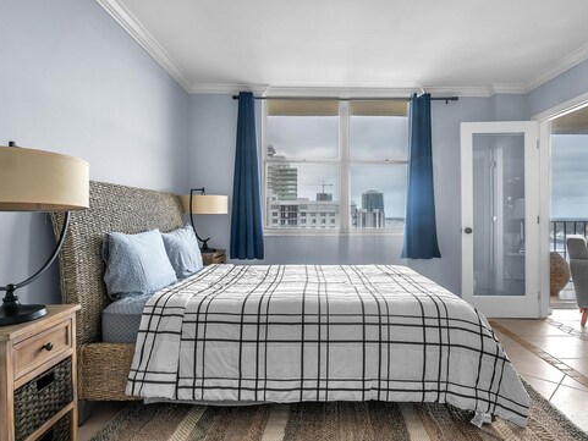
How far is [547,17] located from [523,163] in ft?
5.50

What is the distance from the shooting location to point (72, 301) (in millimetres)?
2107

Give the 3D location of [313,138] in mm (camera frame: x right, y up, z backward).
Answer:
(251, 1010, -4667)

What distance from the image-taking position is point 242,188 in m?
4.41

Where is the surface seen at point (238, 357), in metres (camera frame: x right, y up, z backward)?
(-0.28, -0.71, -1.99)

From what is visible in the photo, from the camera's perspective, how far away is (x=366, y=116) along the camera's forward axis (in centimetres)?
459

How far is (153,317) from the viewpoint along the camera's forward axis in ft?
6.80

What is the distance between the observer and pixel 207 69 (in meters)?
4.03

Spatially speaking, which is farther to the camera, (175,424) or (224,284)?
(224,284)

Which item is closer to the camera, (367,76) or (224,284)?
(224,284)

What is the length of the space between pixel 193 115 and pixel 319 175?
5.36 feet

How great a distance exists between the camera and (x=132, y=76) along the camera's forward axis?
3150 mm

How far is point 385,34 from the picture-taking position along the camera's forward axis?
313 centimetres

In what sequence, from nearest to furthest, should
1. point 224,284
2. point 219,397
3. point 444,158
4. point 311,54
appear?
point 219,397 < point 224,284 < point 311,54 < point 444,158

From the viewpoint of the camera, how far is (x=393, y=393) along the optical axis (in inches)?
75.7

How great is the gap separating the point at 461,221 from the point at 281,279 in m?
2.54

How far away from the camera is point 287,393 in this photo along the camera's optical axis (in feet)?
6.44

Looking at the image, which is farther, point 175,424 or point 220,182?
point 220,182

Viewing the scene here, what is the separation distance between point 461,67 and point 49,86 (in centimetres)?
355

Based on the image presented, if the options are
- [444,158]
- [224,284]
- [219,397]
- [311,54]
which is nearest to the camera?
[219,397]

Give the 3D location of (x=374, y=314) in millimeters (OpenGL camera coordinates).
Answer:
(432, -500, -1984)

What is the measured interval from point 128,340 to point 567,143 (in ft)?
20.0

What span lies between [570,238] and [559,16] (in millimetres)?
2206
